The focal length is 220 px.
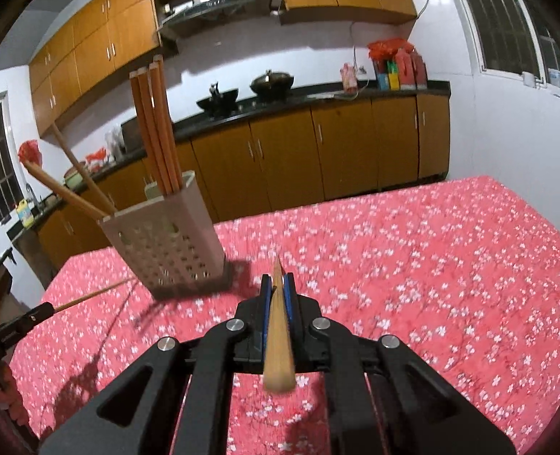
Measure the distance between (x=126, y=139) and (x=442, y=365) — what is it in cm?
225.6

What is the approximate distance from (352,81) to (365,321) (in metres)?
1.86

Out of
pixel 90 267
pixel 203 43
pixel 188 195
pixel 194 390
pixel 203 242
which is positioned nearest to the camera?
pixel 194 390

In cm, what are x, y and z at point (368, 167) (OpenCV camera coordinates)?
(60.4, -41.0, 139.8)

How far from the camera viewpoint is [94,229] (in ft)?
4.55

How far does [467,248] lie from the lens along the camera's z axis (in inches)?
8.82

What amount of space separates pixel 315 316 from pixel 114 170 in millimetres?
1683

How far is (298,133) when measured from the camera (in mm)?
1245

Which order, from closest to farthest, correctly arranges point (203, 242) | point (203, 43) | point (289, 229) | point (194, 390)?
point (194, 390)
point (203, 242)
point (289, 229)
point (203, 43)

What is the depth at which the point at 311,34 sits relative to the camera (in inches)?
51.05

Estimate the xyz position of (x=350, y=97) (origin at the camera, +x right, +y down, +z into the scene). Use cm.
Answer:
(42.5, -77.8, 112.8)

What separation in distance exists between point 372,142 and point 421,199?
1135 millimetres

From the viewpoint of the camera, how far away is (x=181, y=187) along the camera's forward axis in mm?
195

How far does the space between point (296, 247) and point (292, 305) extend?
0.22 metres

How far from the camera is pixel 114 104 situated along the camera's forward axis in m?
1.39

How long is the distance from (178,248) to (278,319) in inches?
7.57

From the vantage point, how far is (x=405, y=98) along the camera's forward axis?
1.13 metres

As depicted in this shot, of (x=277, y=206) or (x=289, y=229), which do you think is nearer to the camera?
(x=289, y=229)

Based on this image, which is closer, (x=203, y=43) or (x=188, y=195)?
(x=188, y=195)

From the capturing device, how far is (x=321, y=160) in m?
1.35

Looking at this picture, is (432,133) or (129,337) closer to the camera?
(129,337)

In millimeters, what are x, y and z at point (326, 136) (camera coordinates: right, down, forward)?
(284, -557, 1265)

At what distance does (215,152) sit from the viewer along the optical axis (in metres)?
1.26
